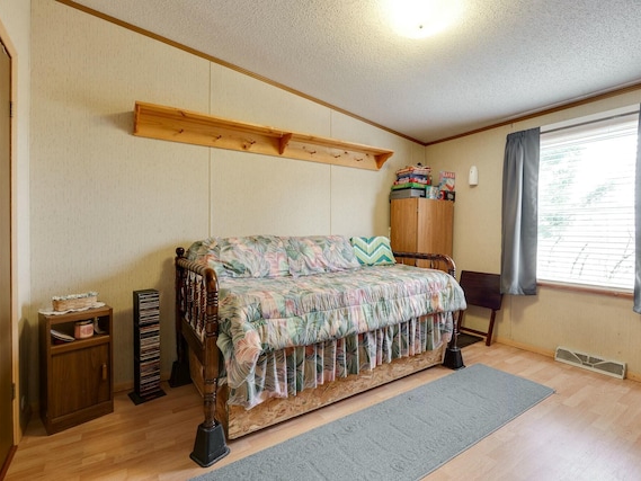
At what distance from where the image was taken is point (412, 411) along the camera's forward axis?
1962 millimetres

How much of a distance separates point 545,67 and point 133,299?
337cm

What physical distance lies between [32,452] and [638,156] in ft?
14.1

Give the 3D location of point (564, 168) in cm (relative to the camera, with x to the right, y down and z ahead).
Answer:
(226, -67, 294)

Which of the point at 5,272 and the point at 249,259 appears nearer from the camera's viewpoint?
the point at 5,272

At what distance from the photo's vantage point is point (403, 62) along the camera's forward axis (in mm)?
2361

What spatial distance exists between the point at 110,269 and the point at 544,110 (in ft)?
13.0

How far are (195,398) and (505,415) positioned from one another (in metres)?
1.96

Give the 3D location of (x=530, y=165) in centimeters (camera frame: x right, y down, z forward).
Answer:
(205, -74, 310)

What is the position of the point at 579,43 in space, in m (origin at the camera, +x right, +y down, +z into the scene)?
(1.65, -1.25, 2.02)

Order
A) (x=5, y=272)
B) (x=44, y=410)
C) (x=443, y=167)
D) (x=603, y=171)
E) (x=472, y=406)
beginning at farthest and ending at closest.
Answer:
(x=443, y=167)
(x=603, y=171)
(x=472, y=406)
(x=44, y=410)
(x=5, y=272)

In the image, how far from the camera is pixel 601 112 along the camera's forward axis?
2704 mm

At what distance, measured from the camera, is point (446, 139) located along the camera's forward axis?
3958 millimetres

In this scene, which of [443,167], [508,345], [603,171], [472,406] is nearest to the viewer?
[472,406]

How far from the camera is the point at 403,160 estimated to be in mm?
3951

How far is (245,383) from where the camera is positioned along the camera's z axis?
155cm

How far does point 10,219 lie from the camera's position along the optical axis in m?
1.53

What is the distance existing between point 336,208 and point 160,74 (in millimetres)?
1895

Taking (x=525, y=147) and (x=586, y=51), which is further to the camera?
(x=525, y=147)

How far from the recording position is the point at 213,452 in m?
1.48

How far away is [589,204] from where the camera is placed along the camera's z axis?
2.77 metres

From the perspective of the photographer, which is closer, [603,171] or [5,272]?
[5,272]

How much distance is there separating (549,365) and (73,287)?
3752mm
